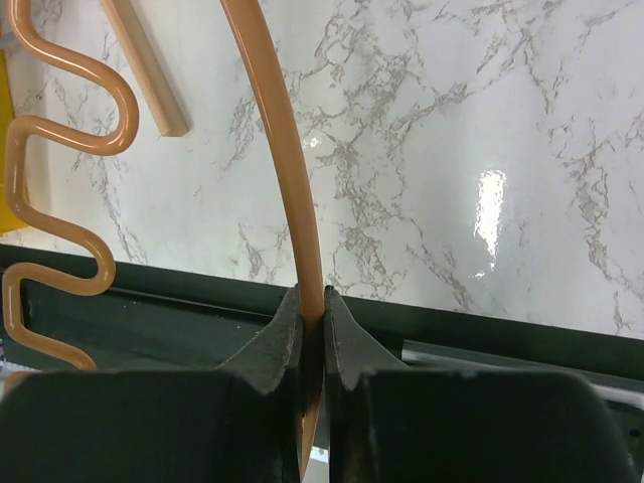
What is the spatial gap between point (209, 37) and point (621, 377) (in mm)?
412

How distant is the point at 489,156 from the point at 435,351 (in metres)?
0.157

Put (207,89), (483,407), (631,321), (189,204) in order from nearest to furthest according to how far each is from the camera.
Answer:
(483,407), (631,321), (207,89), (189,204)

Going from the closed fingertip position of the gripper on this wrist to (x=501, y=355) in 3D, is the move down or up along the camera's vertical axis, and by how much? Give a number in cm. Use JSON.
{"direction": "down", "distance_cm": 6.8}

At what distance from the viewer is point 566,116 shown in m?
0.255

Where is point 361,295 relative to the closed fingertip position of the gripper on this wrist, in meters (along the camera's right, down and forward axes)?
(0.037, 0.023, 0.178)

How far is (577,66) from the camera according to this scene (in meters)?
0.248

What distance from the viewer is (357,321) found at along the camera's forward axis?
13.20 inches

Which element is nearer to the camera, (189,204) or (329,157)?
(329,157)

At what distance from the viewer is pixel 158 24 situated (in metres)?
0.338

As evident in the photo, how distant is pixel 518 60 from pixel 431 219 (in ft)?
0.394

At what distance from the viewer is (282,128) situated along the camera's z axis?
0.310 ft

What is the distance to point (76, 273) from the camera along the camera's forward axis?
1.433 ft

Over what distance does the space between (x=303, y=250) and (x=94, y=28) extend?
381 millimetres

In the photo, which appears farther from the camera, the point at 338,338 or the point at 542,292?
the point at 542,292

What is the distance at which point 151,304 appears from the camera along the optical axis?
0.403 meters

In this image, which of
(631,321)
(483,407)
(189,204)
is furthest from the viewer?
(189,204)

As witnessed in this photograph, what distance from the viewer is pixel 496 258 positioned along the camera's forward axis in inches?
11.31

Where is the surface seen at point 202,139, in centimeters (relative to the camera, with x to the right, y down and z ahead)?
(-10.4, -9.1, 34.6)

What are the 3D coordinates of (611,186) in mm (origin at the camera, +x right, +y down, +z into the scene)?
(191, -37, 255)

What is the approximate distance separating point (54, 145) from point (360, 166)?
325 millimetres

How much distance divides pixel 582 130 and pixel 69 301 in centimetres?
51.0

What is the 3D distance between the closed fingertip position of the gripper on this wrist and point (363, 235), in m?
0.173

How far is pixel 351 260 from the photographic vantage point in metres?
0.324

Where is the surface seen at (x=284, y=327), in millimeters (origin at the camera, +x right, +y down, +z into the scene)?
(-9, 22, 104)

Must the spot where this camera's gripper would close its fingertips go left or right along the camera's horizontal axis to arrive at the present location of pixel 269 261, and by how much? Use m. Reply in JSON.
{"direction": "left", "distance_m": 0.043}

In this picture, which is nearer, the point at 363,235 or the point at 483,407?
the point at 483,407
